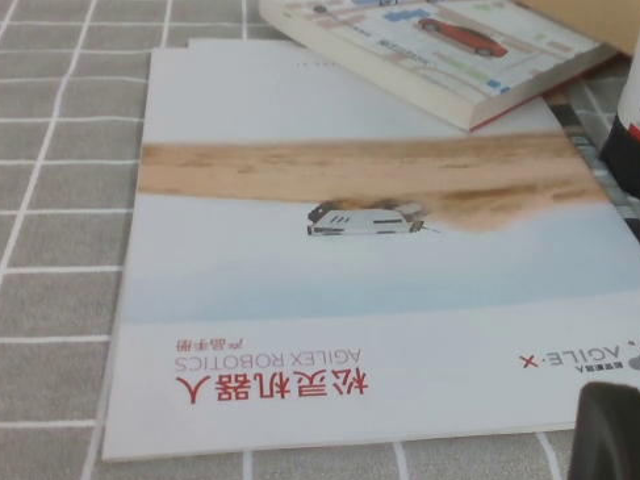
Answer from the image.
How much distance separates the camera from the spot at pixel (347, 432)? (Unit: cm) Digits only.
27
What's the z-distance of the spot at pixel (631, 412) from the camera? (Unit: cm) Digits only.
10
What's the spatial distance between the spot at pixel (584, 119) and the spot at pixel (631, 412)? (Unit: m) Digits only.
0.36
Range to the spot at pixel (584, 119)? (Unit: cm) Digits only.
43
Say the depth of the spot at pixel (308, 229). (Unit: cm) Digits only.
36
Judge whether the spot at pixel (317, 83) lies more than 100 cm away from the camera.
No.
